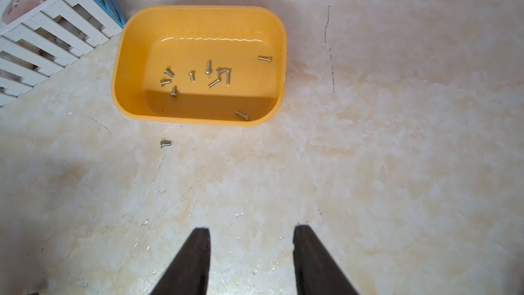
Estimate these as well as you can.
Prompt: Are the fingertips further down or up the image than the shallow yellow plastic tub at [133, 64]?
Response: Down

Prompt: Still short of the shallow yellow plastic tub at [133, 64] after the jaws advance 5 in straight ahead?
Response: Yes

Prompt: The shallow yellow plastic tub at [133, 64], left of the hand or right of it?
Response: Left

